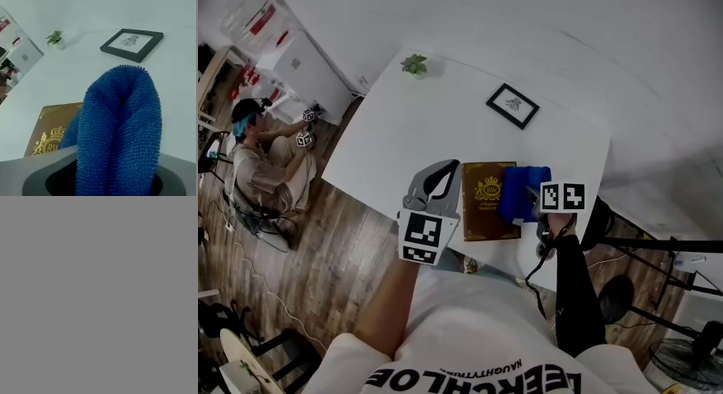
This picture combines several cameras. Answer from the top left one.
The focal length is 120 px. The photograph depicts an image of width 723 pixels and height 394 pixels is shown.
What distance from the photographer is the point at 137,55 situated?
0.25 meters

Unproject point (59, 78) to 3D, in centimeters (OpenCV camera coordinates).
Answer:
(-12.5, -6.1, 38.0)

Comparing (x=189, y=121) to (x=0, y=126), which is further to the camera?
(x=0, y=126)

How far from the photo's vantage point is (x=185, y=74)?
0.601 feet

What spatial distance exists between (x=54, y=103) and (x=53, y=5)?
0.49 meters

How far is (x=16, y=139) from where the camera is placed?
1.025 feet

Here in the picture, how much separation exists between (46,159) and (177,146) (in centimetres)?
15.5

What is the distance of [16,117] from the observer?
0.38 m

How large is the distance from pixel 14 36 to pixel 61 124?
1271 mm

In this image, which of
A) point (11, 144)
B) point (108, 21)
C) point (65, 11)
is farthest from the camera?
point (65, 11)

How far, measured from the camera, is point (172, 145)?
0.14m

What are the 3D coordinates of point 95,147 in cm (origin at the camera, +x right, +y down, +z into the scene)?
(-0.2, 2.7, 6.4)

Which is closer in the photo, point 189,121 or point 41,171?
point 41,171

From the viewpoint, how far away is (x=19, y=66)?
43.44 inches

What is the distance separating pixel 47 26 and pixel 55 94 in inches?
23.27

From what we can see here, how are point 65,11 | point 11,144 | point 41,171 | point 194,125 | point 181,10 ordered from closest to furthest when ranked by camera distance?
1. point 41,171
2. point 194,125
3. point 181,10
4. point 11,144
5. point 65,11

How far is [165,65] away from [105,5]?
0.30 metres

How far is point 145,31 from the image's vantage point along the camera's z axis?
0.940ft

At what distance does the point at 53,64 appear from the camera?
18.65 inches

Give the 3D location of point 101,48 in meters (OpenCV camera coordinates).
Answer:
(0.011, -0.148, 0.342)

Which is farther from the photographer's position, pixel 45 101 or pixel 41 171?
pixel 45 101

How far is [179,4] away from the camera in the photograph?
204mm

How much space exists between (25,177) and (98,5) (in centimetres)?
47.4
